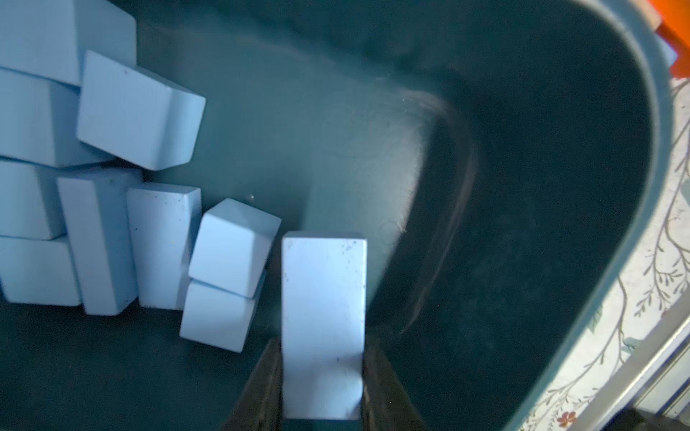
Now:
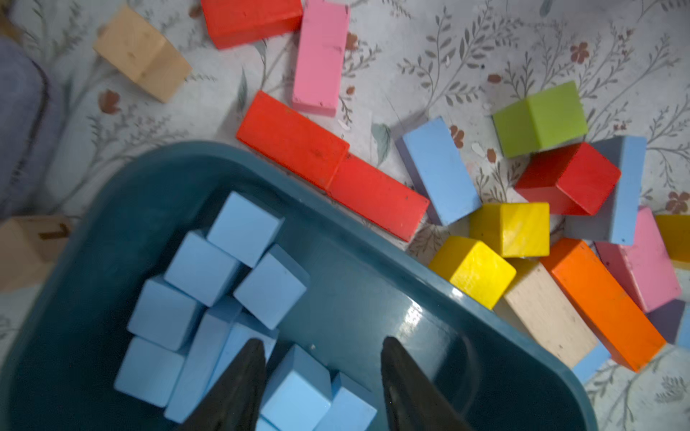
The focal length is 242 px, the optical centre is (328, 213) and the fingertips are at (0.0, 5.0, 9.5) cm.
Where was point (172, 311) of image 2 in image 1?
[11, 190]
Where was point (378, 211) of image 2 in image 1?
out of view
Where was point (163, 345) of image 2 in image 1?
[27, 236]
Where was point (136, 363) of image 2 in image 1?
[11, 267]
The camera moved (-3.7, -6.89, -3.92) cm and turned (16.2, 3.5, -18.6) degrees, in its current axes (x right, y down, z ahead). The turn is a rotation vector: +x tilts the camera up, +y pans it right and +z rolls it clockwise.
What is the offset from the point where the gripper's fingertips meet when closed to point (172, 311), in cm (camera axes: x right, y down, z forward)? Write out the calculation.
Match in image 1: (11, 190)
Lens distortion: small
With the camera's turn undone = (11, 190) rotated by (-16.2, -3.5, 18.6) degrees = (-1, 152)
Parallax in x = -1 - 172 = -173 px
Pixels from centre = -1 - 328 = -329 px
Depth = (focal length * move right - pixels from centre * move ahead) / parallax = (242 * (-3.7) - (-329) * (-3.92)) / (-173) = (-895.4 - 1289.68) / (-173) = -2185.08 / (-173) = 12.6 cm
Right of the camera: about -8.1 cm
Down from the camera: about 4.8 cm
Offset = (right, down, depth) - fingertips = (-8.1, 4.8, 12.6) - (0.0, 5.0, 9.5) = (-8.1, -0.2, 3.1) cm
Between the fingers? no
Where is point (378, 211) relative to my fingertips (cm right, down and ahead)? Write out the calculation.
Match in image 1: out of view, so can't triangulate
Estimated depth: about 14.2 cm
Right of the camera = (x - centre x) * depth / focal length = (378 - 328) * 14.2 / 242 = 2.9 cm
Down from the camera = (y - centre y) * depth / focal length = (211 - 213) * 14.2 / 242 = -0.1 cm
Offset = (right, down, depth) - fingertips = (2.9, -0.1, 14.2) - (0.0, 5.0, 9.5) = (2.9, -5.1, 4.7) cm
Between the fingers? no
